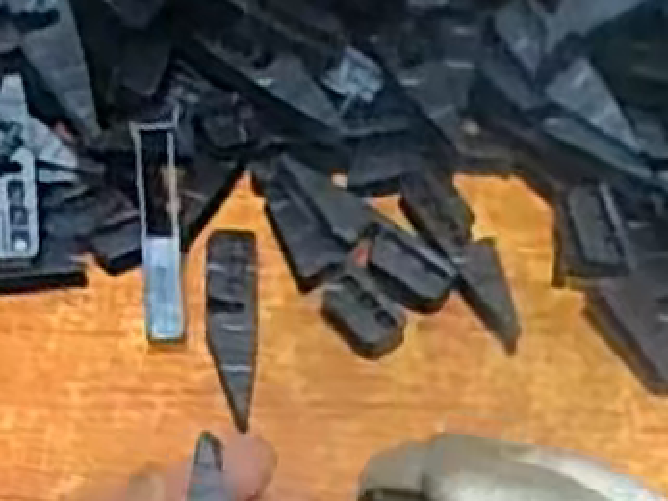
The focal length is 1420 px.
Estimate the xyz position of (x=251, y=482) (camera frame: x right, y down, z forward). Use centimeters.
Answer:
(-2.2, 6.1, 37.0)

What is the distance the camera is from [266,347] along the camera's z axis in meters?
0.44

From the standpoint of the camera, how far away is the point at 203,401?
16.78 inches

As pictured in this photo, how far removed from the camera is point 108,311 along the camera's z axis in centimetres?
44.1

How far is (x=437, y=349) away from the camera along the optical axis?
444mm

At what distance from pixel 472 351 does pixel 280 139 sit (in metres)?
0.09

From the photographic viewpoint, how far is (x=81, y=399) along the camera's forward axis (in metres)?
0.42

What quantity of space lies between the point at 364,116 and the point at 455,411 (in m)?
0.10

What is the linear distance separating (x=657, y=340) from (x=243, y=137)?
14.3cm

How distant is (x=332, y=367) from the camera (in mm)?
436

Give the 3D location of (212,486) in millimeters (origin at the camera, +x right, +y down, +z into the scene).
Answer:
(-31, 61, 365)

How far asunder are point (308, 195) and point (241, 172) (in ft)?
0.10

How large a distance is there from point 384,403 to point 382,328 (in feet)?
0.07

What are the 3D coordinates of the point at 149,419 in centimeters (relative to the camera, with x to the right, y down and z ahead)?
(-5.5, 5.0, 42.1)

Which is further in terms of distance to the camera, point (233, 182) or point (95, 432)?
point (233, 182)

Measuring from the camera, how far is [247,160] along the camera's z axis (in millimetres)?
468

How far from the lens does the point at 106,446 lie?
0.41 metres

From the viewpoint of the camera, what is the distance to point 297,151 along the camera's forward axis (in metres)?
0.46

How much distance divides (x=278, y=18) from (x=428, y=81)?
0.05 metres
